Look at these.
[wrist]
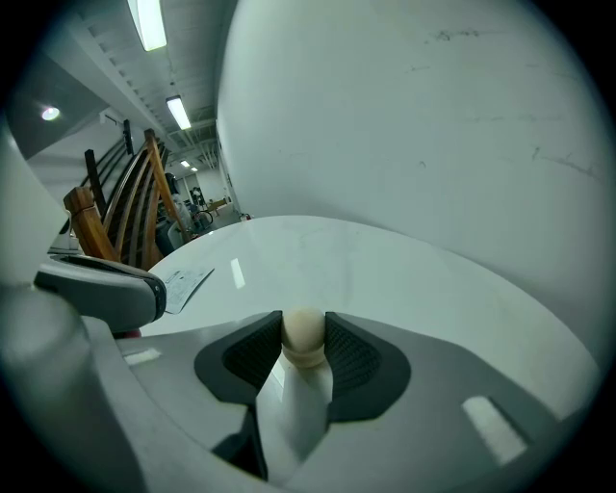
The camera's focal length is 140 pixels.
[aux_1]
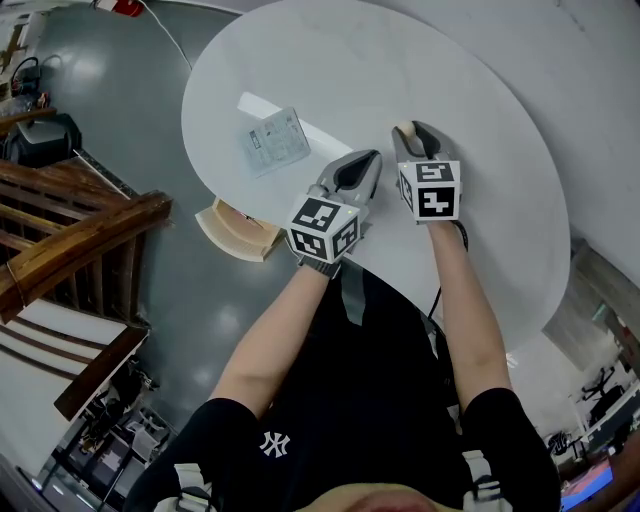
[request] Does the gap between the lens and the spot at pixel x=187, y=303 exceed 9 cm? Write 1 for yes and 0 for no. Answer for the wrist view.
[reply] 1
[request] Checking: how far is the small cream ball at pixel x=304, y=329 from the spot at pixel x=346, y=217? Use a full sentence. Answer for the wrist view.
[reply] The spot at pixel x=346, y=217 lies at a distance from the small cream ball at pixel x=304, y=329 of about 31.5 cm.
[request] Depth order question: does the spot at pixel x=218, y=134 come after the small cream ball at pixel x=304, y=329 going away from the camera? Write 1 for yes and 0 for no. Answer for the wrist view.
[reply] 1
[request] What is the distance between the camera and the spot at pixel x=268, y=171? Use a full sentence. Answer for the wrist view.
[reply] The z-distance from the camera to the spot at pixel x=268, y=171 is 69.1 cm.
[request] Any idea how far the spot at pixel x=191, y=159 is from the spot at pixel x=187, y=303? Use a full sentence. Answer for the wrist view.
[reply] The direct distance between the spot at pixel x=191, y=159 and the spot at pixel x=187, y=303 works out to 475.1 cm.
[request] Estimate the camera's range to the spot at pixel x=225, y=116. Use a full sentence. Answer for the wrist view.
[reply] The depth of the spot at pixel x=225, y=116 is 118.0 cm.
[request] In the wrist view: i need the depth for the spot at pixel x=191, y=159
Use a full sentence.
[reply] The spot at pixel x=191, y=159 lies at roughly 305.6 cm from the camera.
